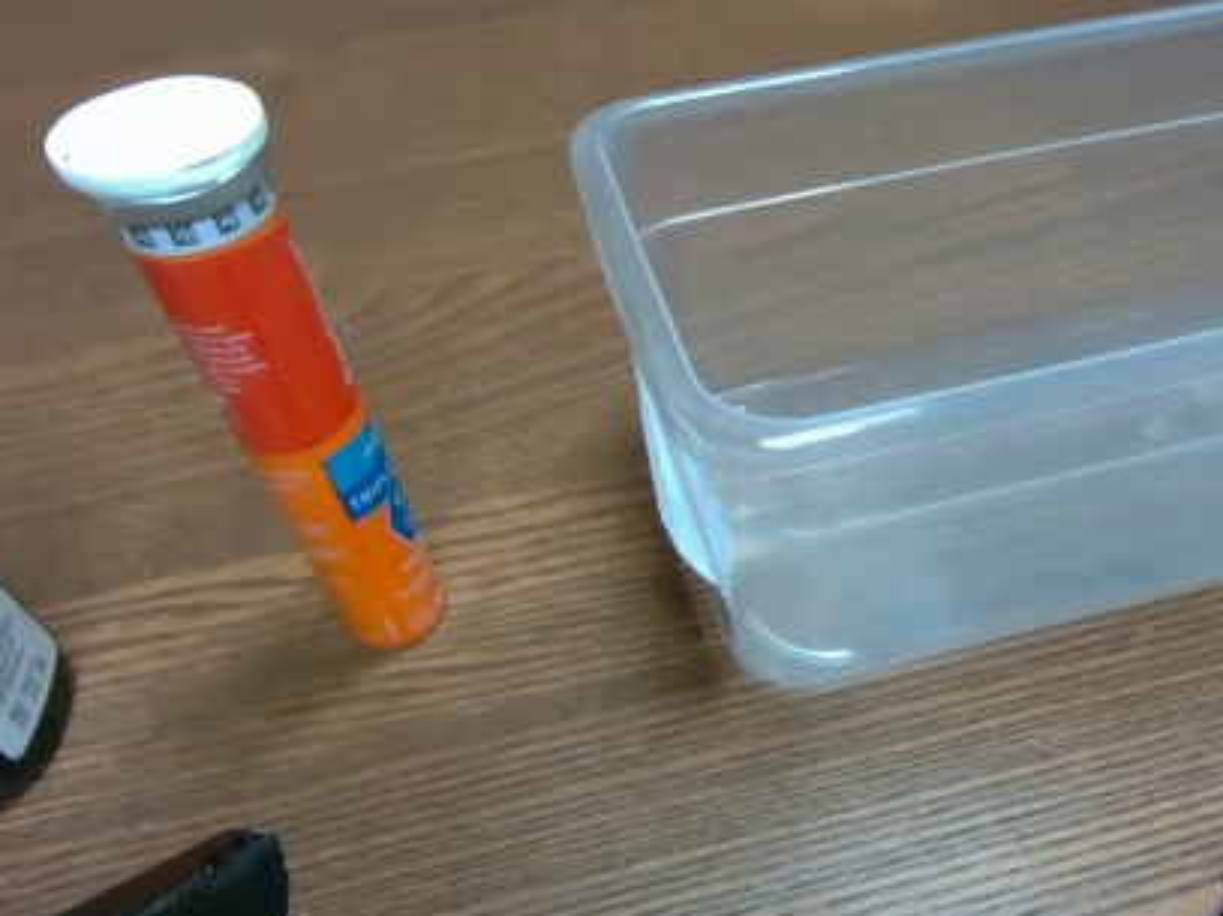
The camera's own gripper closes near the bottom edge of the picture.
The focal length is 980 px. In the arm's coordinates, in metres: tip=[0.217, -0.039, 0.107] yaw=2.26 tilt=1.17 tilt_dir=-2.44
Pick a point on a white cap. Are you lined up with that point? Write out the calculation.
White cap: at (160, 136)
Where the gripper would land if it went straight down: below the image
Offset right in the image ≈ -0.097 m
Offset up in the image ≈ 0.118 m
Image right, in the arm's axes = (cos(yaw), sin(yaw)) = (cos(2.26), sin(2.26)) = (-0.636, 0.772)
Image up, in the arm's axes = (-sin(yaw), cos(yaw)) = (-0.772, -0.636)
Move = offset right × image right + offset up × image up = -0.097 × (-0.636, 0.772) + 0.118 × (-0.772, -0.636) = (-0.029, -0.150) m
New position = tip + move = (0.217, -0.039) + (-0.029, -0.150) = (0.188, -0.189) m
Length of the move = √((-0.029)² + (-0.150)²) = 0.153 m
Lined up (within 0.02 m)? 0.153 ≥ 0.02, so no
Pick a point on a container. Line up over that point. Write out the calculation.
Container: at (1137, 301)
Where the gripper would land if it went straight down: below the image
Offset right in the image ≈ 0.133 m
Offset up in the image ≈ 0.254 m
Image right, in the arm's axes = (cos(yaw), sin(yaw)) = (cos(2.26), sin(2.26)) = (-0.636, 0.772)
Image up, in the arm's axes = (-sin(yaw), cos(yaw)) = (-0.772, -0.636)
Move = offset right × image right + offset up × image up = 0.133 × (-0.636, 0.772) + 0.254 × (-0.772, -0.636) = (-0.281, -0.059) m
New position = tip + move = (0.217, -0.039) + (-0.281, -0.059) = (-0.064, -0.098) m
Length of the move = √((-0.281)² + (-0.059)²) = 0.287 m
Already lined up (within 0.02 m)? 0.287 ≥ 0.02, so no
